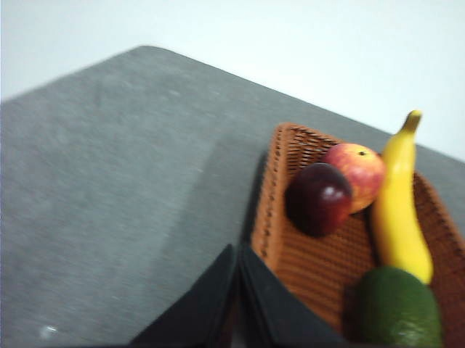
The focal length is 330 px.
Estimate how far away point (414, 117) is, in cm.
35.4
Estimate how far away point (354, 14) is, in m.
0.614
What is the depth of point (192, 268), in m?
0.255
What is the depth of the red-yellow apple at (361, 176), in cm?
35.0
